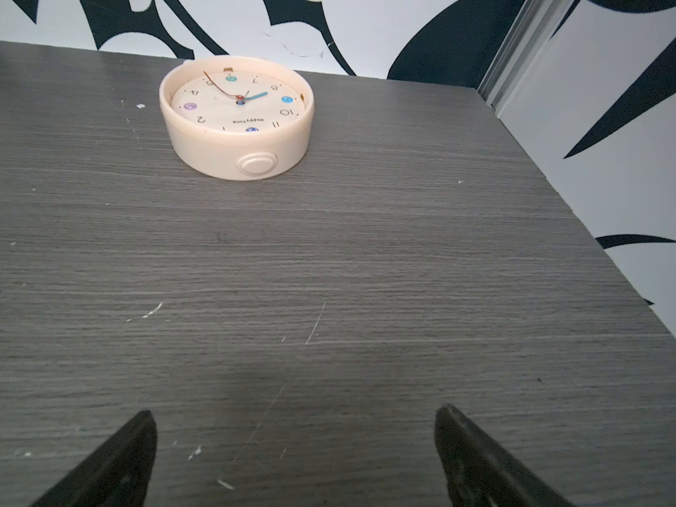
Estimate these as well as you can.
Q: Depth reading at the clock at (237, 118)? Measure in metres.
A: 0.218
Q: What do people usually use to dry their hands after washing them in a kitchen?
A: A towel or paper towel.
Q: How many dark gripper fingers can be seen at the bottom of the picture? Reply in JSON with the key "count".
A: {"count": 2}
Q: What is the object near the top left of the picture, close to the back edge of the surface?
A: It is a small round analog alarm clock with a pale pink or cream case.
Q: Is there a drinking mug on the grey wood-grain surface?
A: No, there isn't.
